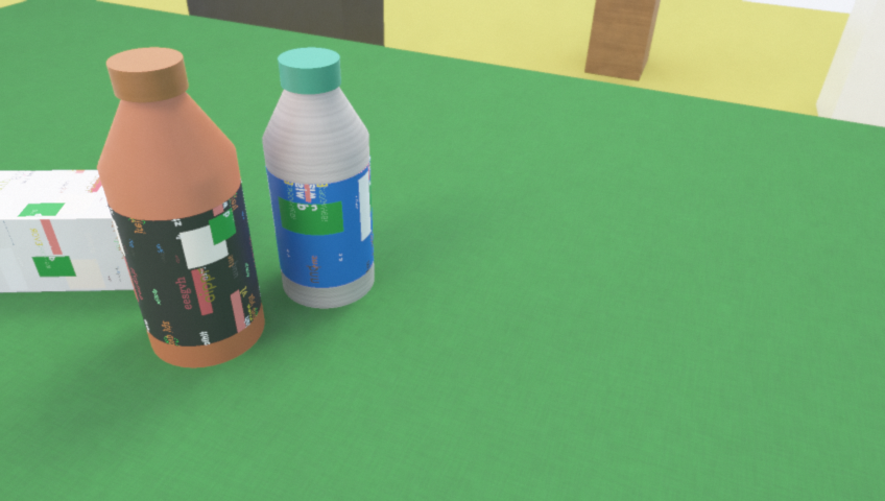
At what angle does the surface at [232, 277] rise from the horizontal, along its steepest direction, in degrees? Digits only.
90

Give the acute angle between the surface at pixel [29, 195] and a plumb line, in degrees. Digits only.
90

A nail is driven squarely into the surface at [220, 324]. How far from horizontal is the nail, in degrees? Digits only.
0

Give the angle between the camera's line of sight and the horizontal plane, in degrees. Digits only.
35

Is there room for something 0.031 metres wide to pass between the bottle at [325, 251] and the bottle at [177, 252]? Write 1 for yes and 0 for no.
0

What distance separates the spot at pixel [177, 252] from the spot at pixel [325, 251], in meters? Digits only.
0.082

